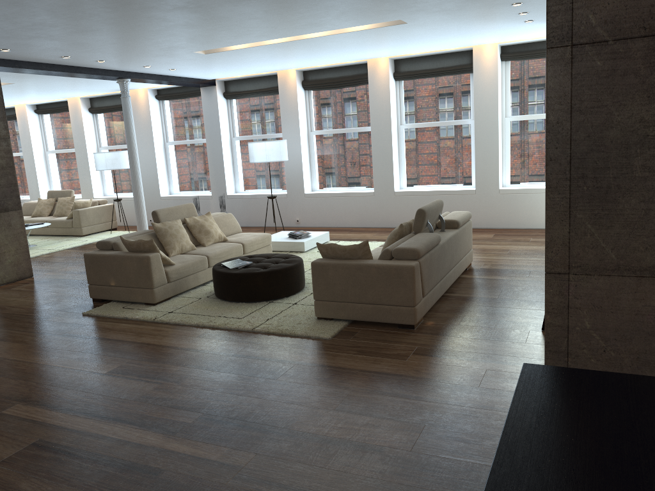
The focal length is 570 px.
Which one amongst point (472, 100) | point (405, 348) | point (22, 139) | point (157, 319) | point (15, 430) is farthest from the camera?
point (22, 139)

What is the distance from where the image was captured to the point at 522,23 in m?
7.34

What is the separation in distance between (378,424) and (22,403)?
8.40 feet

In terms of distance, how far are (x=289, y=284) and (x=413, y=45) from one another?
450 centimetres

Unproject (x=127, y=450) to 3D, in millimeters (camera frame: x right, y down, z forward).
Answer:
(-1167, 1197, 3311)

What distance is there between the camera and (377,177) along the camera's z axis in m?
10.4

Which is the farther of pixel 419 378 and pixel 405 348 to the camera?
pixel 405 348

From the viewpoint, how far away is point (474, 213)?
384 inches

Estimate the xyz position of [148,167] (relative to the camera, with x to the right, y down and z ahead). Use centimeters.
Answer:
(-399, -174, 1262)

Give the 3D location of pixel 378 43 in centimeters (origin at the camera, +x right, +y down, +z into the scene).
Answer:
(73, -291, 815)

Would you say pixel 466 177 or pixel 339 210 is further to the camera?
pixel 339 210

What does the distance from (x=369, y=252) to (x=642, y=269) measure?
9.61 ft

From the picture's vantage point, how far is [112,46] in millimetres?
7012

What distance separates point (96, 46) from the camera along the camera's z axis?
698 cm

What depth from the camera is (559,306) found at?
2663mm

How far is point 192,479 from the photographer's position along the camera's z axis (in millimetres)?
2974

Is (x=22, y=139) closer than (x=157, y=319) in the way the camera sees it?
No

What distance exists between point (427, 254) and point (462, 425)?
86.5 inches

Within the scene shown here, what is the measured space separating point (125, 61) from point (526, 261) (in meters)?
6.24

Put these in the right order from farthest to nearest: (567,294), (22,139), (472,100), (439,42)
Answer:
(22,139), (472,100), (439,42), (567,294)

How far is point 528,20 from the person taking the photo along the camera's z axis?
7176 millimetres

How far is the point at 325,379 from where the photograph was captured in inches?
161

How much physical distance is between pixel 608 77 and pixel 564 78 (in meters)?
0.17
